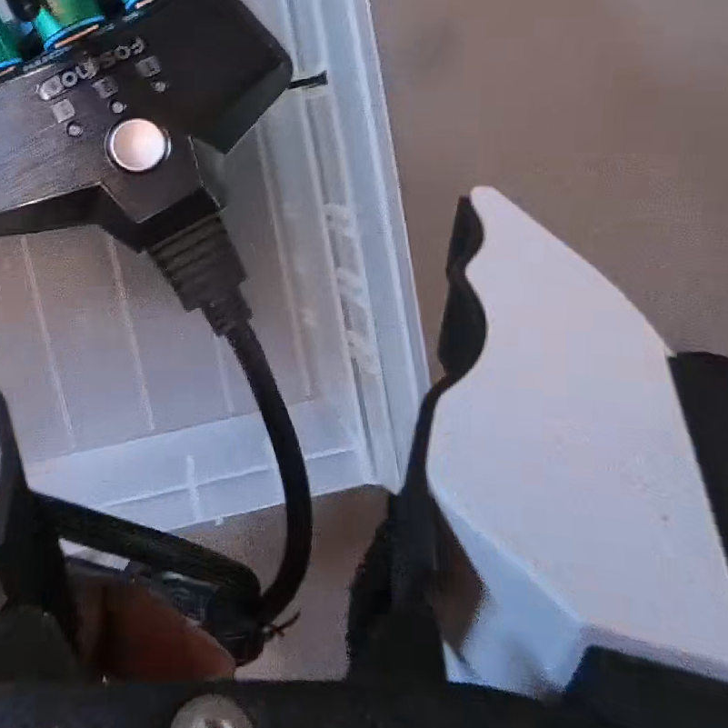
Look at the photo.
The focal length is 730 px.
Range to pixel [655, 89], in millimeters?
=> 332 millimeters
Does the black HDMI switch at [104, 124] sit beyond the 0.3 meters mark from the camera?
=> No
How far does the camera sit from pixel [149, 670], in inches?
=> 6.1 inches
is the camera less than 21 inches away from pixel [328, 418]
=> Yes
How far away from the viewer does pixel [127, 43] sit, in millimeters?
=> 179 millimeters
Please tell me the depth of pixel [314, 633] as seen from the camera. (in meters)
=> 0.362 meters
